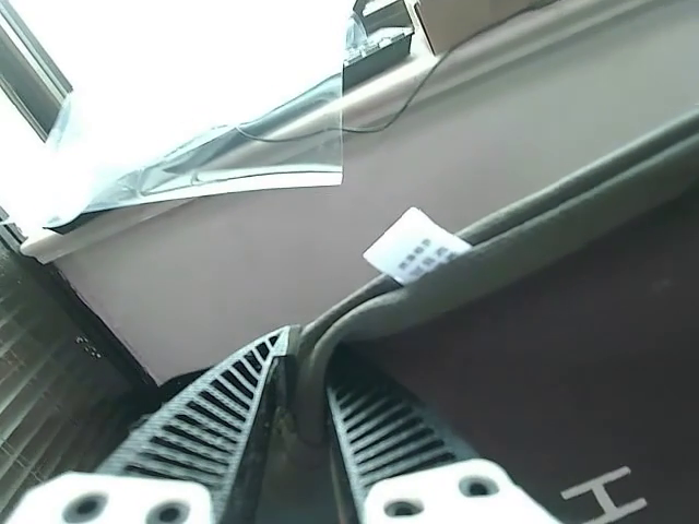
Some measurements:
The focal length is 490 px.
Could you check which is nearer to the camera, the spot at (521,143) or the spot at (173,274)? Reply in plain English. Between the spot at (521,143) and the spot at (173,274), the one more in the foreground is the spot at (521,143).
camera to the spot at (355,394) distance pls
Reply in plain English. As far as I can tell, the spot at (355,394) is 4.1 inches from the camera.
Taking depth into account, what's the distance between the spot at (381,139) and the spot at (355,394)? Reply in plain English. The straight-line distance between the spot at (381,139) and the spot at (355,394) is 26.8 inches.
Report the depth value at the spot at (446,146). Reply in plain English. From the lens, the spot at (446,146) is about 29.8 inches away.
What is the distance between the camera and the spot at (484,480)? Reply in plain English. In camera coordinates, the spot at (484,480) has a depth of 3.1 inches.
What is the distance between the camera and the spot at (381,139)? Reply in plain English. The spot at (381,139) appears at a camera distance of 29.6 inches.
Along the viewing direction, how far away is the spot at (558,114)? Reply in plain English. The spot at (558,114) appears at a camera distance of 28.5 inches.
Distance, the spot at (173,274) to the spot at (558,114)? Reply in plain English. The spot at (558,114) lies at a distance from the spot at (173,274) of about 27.7 inches.
